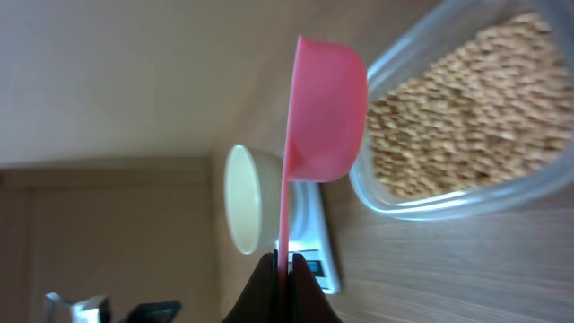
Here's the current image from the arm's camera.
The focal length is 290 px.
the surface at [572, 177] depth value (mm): 123
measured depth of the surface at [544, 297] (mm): 188
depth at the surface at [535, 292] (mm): 192
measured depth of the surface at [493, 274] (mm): 216
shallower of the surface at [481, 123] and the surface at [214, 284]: surface at [481, 123]
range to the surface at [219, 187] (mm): 1069
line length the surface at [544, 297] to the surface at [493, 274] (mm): 31
